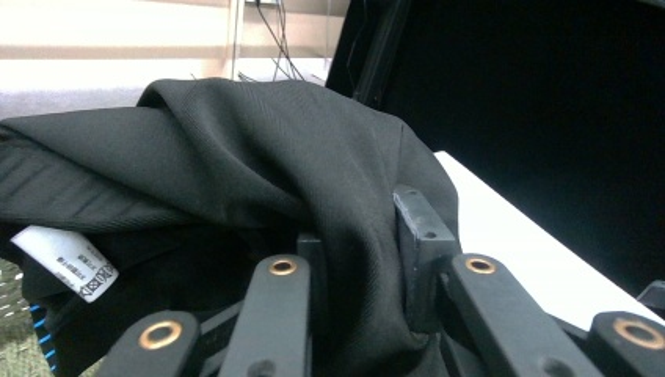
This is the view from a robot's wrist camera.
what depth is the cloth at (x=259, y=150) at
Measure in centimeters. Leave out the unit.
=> 9.1
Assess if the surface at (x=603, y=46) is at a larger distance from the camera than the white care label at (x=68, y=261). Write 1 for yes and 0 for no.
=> 1
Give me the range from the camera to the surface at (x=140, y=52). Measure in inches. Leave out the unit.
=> 56.6
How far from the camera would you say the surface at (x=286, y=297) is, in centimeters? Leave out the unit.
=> 6.4
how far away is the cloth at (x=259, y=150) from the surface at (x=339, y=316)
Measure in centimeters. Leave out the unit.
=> 4.8
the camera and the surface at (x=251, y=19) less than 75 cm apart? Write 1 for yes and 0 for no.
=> 0
